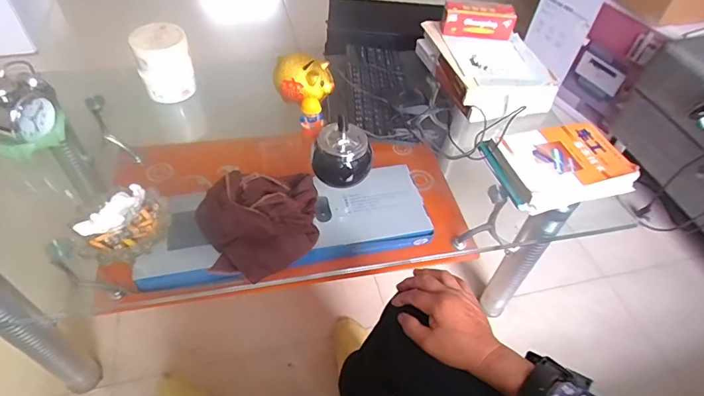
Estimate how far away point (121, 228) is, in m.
0.601
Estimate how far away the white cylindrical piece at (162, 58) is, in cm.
85.3
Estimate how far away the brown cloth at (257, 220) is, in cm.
64.0
